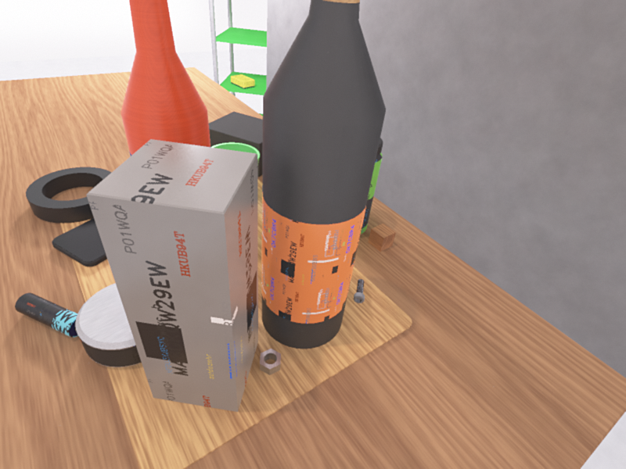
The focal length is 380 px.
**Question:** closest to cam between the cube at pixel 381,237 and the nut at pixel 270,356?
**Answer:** the nut

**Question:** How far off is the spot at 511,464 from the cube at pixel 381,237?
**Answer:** 27.7 centimetres

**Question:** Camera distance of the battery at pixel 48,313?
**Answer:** 36.1 centimetres

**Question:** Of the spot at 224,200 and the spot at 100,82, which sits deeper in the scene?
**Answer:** the spot at 100,82

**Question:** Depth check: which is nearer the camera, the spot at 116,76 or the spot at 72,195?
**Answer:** the spot at 72,195

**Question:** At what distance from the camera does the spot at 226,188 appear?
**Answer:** 21.3 centimetres

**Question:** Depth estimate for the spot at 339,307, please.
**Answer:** 36.2 centimetres

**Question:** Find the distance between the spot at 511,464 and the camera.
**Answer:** 30.8 centimetres

